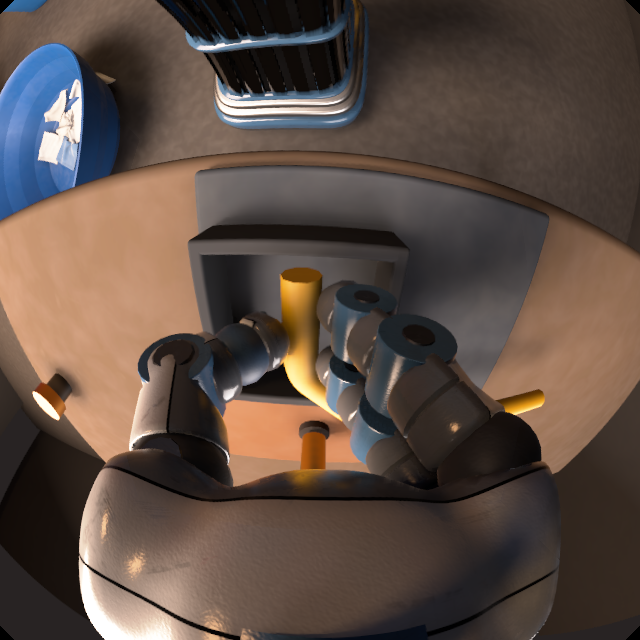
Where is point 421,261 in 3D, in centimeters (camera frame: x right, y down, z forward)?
(6.3, -3.6, 15.4)

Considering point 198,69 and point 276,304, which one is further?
point 198,69

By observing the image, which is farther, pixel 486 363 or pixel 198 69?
pixel 198 69

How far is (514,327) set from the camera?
194mm

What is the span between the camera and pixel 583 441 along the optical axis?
366 millimetres

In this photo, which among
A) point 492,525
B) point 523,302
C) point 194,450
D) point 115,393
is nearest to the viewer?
point 492,525

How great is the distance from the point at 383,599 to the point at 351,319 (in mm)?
72

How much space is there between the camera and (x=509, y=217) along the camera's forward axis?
5.27 inches

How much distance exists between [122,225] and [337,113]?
704 mm

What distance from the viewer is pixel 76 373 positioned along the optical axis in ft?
0.800

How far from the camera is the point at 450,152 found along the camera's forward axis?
0.769m

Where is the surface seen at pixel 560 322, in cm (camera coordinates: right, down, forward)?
(24.0, 0.2, 19.0)

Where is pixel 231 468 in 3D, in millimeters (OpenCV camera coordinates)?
(-129, 216, 332)

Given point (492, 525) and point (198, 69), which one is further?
point (198, 69)

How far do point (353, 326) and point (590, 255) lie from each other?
0.846 ft

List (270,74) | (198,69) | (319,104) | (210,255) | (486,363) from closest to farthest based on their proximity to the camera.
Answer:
(210,255), (486,363), (270,74), (319,104), (198,69)

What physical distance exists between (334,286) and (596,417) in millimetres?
643

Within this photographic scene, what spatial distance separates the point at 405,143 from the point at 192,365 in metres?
1.004

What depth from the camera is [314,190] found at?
0.439 feet

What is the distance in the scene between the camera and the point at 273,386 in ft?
0.587

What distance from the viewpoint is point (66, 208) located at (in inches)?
5.42

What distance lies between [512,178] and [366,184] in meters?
1.129

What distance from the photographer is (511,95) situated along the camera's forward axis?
1.936 feet
